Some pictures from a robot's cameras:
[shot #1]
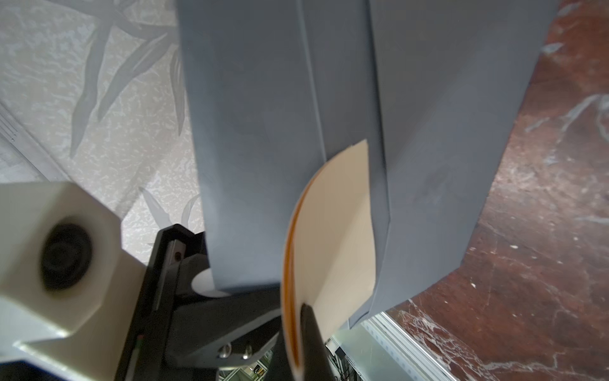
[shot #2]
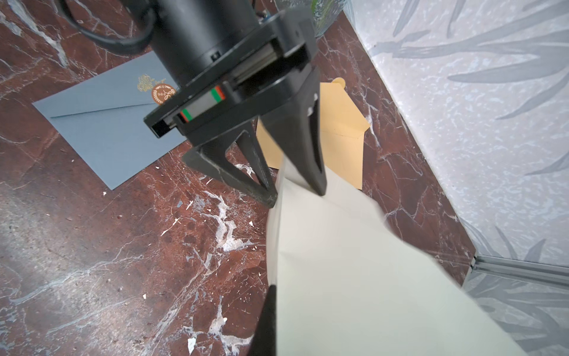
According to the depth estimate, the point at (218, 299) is 10.3 inches from the camera.
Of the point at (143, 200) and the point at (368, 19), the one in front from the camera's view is the point at (143, 200).
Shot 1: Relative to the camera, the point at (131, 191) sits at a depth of 19.8 inches.
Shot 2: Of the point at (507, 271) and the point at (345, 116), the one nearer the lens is the point at (345, 116).
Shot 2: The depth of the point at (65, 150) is 8.6 inches.
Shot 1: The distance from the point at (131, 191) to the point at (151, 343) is 20.6 inches.
